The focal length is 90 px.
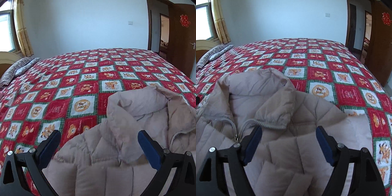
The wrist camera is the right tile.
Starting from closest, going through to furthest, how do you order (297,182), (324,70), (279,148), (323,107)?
(297,182), (279,148), (323,107), (324,70)

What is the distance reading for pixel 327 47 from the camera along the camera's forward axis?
60.2 cm

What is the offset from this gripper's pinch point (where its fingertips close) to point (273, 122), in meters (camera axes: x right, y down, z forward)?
(-0.029, 0.001, 0.037)

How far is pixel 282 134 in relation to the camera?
0.541 feet

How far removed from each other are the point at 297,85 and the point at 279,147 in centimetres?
20.2

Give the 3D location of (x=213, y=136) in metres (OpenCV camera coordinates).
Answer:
(-0.185, 0.088, 0.140)

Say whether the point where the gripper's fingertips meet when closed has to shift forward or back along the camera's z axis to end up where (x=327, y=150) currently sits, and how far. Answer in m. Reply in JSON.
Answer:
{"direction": "back", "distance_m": 0.056}

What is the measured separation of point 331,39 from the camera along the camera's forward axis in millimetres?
1573

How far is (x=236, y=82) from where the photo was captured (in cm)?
22.9

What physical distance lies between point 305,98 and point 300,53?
40.1 cm

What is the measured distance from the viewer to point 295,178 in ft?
0.309

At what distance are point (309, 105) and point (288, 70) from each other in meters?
0.209

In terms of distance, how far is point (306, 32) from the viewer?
1.558 meters

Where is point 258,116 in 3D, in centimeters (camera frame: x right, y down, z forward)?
(-7.1, 3.7, 17.5)

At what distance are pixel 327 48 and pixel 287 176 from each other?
0.727 m

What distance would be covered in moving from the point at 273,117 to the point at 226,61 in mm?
746

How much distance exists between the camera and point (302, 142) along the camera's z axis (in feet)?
0.423

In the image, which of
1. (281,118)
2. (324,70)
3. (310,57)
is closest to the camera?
(281,118)

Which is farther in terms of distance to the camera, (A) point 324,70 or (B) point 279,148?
(A) point 324,70

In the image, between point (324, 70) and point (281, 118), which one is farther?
point (324, 70)

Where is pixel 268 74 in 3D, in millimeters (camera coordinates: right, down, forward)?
(-72, -69, 259)

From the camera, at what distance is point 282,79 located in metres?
0.219

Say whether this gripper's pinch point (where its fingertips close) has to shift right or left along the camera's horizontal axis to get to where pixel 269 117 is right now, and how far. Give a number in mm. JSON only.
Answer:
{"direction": "left", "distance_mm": 38}

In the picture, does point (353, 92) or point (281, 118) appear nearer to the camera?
point (281, 118)

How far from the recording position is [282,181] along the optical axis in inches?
3.64

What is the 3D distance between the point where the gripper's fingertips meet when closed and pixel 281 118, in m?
0.037

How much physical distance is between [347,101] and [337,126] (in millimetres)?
146
